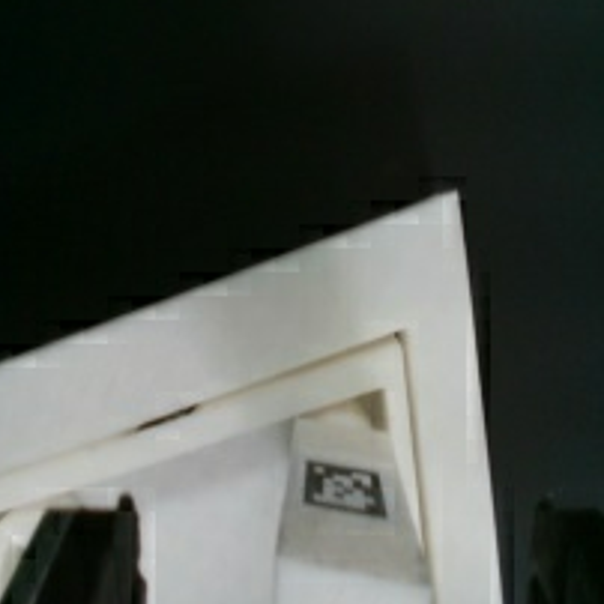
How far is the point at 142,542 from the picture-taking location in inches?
7.34

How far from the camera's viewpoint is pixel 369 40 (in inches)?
6.73

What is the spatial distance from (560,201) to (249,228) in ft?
0.372

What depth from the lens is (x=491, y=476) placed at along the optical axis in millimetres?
179

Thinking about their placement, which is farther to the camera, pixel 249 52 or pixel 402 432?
pixel 249 52

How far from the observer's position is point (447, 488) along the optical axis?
151 mm

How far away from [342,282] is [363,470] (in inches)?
1.42

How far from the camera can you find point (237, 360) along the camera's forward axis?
6.03 inches

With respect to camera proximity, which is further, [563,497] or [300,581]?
[563,497]

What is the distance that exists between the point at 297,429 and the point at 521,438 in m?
0.089

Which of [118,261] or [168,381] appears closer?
[168,381]

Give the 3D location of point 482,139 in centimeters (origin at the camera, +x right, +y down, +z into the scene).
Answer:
(6.6, -3.3, 17.1)

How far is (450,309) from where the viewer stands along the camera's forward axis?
0.148m

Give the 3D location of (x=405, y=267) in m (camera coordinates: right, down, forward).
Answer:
(0.032, -0.006, 0.147)

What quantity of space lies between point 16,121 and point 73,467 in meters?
0.080

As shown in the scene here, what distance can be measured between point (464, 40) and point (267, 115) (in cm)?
7.3

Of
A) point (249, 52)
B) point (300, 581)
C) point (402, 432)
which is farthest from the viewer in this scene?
point (249, 52)

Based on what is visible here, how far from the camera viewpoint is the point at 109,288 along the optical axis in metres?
0.182

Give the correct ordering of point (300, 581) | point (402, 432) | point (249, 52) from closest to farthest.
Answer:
point (300, 581) → point (402, 432) → point (249, 52)

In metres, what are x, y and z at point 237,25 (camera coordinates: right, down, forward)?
(-0.024, -0.057, 0.173)

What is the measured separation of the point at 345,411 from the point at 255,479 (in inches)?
1.80

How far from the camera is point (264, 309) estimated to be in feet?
0.495

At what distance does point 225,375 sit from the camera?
0.154m
